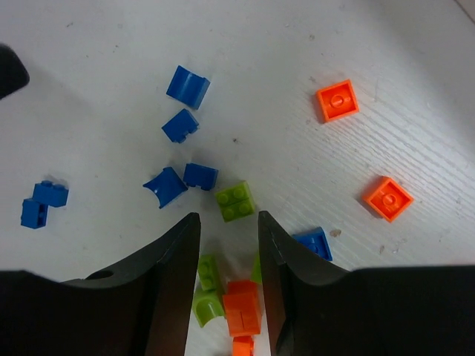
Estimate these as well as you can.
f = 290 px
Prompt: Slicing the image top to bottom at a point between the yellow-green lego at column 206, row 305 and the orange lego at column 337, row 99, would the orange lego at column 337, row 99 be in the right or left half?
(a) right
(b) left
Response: (a) right

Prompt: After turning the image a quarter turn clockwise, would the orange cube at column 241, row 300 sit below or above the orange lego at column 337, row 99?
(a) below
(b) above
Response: (b) above

